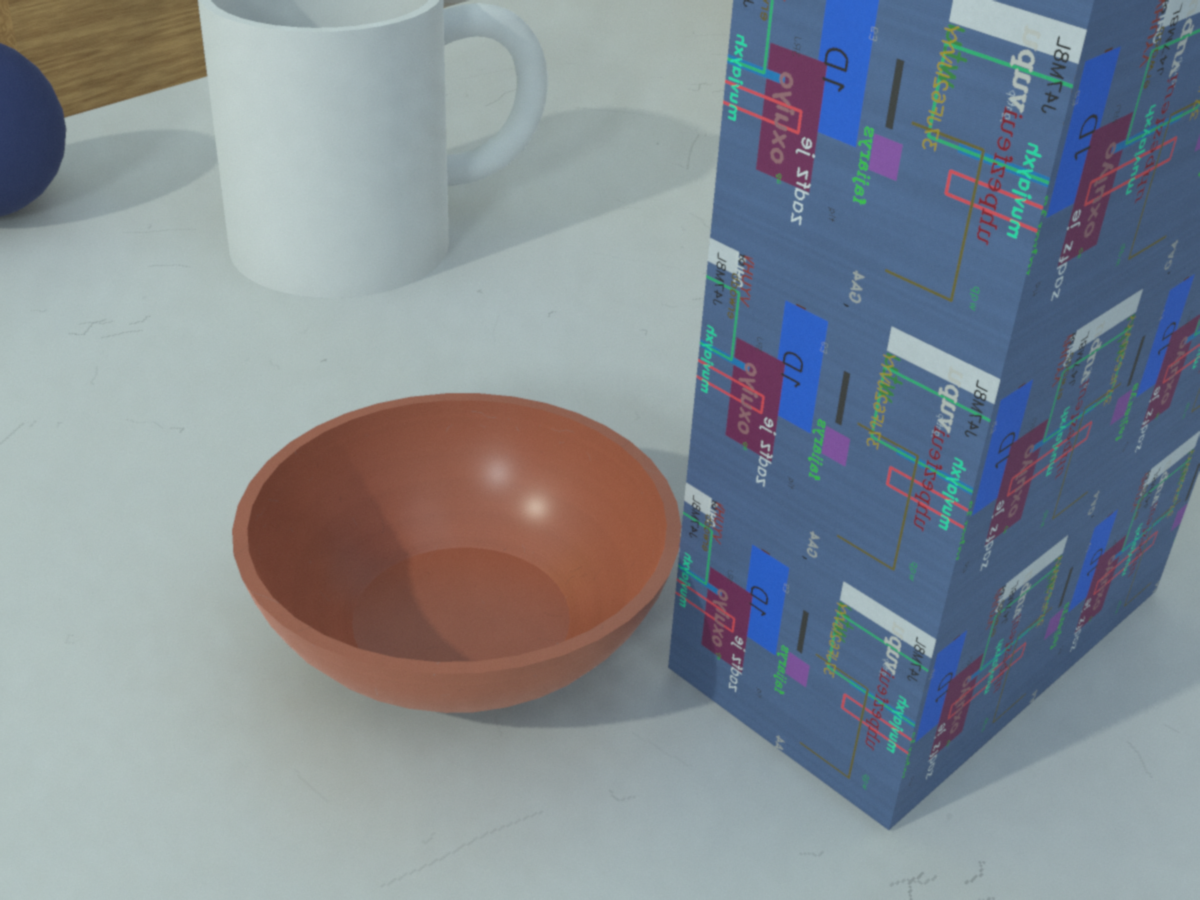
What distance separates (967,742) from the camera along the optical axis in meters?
0.280

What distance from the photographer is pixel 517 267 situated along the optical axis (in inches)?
17.54

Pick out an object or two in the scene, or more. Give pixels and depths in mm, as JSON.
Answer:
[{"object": "bowl", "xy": [456, 548], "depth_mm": 327}]

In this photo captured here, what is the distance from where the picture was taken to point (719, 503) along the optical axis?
0.881 feet

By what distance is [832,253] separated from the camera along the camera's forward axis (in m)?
0.224

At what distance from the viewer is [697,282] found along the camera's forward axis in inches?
17.42

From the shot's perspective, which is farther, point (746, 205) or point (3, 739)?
point (3, 739)

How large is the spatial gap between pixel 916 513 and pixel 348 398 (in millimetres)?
193

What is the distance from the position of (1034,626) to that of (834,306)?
0.089 meters

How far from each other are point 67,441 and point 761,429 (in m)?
0.197

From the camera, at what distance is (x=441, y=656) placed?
0.298 metres

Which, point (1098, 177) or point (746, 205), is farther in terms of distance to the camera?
point (746, 205)

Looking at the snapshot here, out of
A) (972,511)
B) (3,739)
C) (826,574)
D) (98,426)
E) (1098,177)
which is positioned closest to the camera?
(1098,177)

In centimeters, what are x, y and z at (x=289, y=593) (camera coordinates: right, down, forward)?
(-6.5, 3.0, 29.4)

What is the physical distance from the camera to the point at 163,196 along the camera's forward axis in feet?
1.559

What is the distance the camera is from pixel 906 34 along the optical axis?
199 millimetres

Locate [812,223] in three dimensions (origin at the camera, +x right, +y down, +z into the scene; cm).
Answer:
(3.4, -3.6, 22.5)

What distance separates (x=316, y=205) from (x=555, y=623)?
6.44 inches
